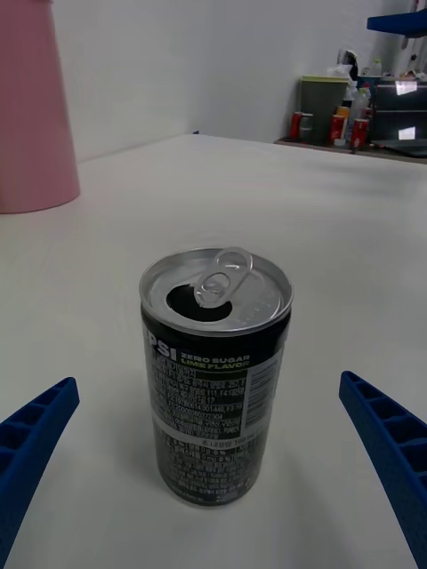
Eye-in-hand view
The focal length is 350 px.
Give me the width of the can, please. approx. 48 mm
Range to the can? approx. 109 mm
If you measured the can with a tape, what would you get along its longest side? approx. 111 mm
